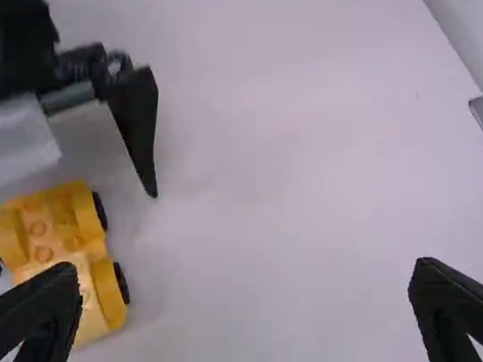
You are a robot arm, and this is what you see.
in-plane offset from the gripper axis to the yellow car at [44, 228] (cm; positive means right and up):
-12.2, -6.0
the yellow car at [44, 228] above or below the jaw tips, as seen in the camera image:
above
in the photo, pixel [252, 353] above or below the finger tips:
below
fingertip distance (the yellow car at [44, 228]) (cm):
16.7
